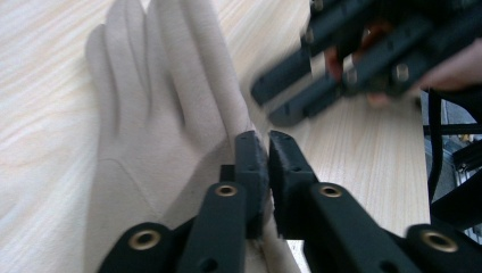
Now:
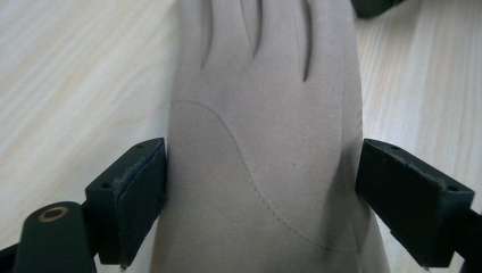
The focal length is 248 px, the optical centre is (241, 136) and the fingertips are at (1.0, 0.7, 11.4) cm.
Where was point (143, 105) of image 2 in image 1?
[32, 151]
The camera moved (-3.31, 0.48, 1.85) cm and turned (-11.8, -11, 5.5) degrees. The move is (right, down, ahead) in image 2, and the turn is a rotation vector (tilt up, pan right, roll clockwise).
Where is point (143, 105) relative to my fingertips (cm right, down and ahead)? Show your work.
In image 1: (32, 151)
Lens distortion: small
Without the rotation = (32, 151) rotated by (11.8, 11, -5.5) degrees = (102, 116)
Parallax in x = 102 − 143 = -41 px
Pixels from centre = 102 − 241 = -139 px
Depth = (focal length × move right − pixels from centre × move ahead) / parallax = (248 × (-3.31) − (-139) × 1.85) / (-41) = (-820.88 − (-257.15)) / (-41) = -563.73 / (-41) = 13.7 cm
Right of the camera = (x − centre x) × depth / focal length = (143 − 241) × 13.7 / 248 = -5.4 cm
Down from the camera = (y − centre y) × depth / focal length = (105 − 136) × 13.7 / 248 = -1.7 cm
From the fingertips = (right, down, depth) − fingertips = (-5.4, -1.7, 13.7) − (1.0, 0.7, 11.4) = (-6.4, -2.4, 2.3) cm
Between the fingers? no
